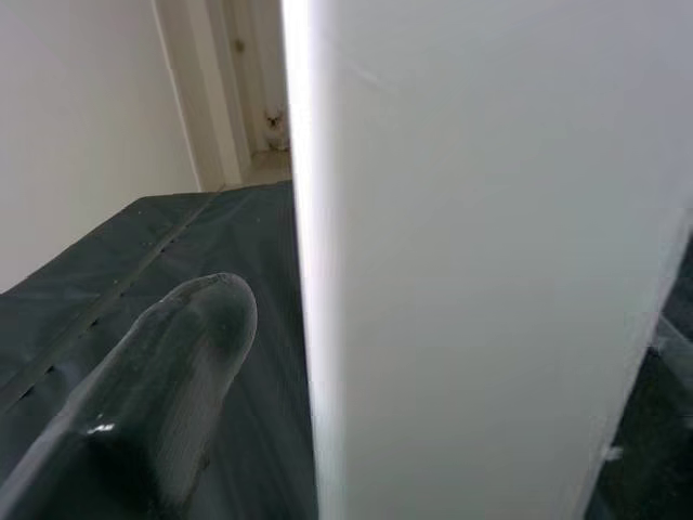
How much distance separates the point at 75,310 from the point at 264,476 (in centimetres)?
20.6

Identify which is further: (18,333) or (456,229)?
(18,333)

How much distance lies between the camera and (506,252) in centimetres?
5.5

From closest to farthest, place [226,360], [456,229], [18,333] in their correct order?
[456,229] < [226,360] < [18,333]

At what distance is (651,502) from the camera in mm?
62

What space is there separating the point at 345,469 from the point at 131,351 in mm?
36

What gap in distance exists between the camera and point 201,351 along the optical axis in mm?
68

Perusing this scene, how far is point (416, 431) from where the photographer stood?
0.062 meters

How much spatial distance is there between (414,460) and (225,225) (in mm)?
403

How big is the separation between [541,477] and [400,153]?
0.052m

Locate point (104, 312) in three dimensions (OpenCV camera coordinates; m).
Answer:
(-0.170, 0.036, 0.301)

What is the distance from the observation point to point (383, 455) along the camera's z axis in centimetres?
6.4

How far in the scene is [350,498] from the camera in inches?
2.72

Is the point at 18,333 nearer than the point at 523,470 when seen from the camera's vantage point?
No

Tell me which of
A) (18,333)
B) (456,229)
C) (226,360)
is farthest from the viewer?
(18,333)

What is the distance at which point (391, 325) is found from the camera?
0.188 ft

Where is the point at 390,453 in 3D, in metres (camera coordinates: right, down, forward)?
(0.006, 0.028, 0.064)

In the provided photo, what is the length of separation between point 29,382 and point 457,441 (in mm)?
265

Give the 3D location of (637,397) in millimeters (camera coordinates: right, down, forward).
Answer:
(42, 20, 64)

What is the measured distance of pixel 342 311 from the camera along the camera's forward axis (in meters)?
0.057

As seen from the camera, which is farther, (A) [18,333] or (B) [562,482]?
(A) [18,333]

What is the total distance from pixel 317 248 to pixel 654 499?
5.9cm

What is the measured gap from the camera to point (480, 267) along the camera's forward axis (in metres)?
0.055
